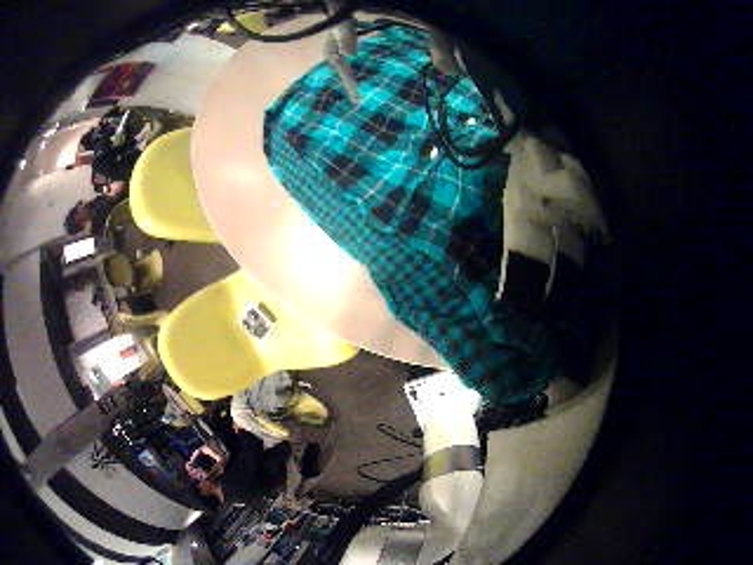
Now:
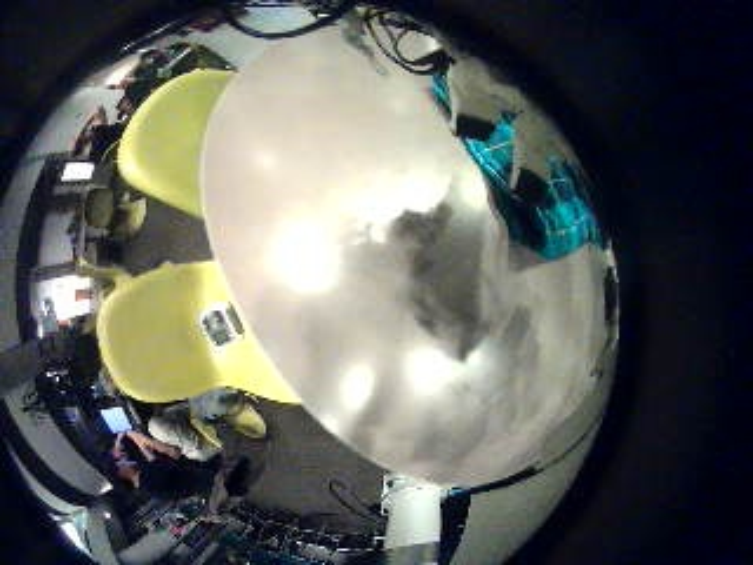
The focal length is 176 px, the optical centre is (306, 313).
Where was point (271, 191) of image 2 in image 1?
[249, 209]
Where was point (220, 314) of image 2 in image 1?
[254, 311]
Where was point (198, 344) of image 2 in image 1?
[244, 342]
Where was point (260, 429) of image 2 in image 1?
[320, 413]
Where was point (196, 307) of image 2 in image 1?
[234, 313]
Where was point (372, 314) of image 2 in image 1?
[315, 246]
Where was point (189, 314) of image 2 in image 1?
[230, 320]
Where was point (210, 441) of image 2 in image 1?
[278, 432]
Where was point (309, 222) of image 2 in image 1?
[271, 216]
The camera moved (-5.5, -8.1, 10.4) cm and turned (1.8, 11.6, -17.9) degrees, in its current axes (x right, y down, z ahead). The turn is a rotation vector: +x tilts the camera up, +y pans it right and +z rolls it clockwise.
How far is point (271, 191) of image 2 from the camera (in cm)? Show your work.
Match in image 1: (249, 209)
Lens distortion: too large to triangulate
Estimated depth ≈ 13.0 cm
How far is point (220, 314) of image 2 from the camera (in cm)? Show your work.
Match in image 1: (254, 311)
Lens distortion: small
Corrected for the turn = (254, 311) rotated by (-1.8, -11.6, 17.9) degrees = (216, 293)
Disparity in y = 293 - 314 = -21 px
Pixels from centre = 293 - 313 = -20 px
Depth = (focal length × move down - pixels from centre × move ahead) / disparity = (176 × (-8.1) - (-20) × 10.4) / (-21) = (-1425.6 - (-208)) / (-21) = -1217.6 / (-21) = 58.0 cm
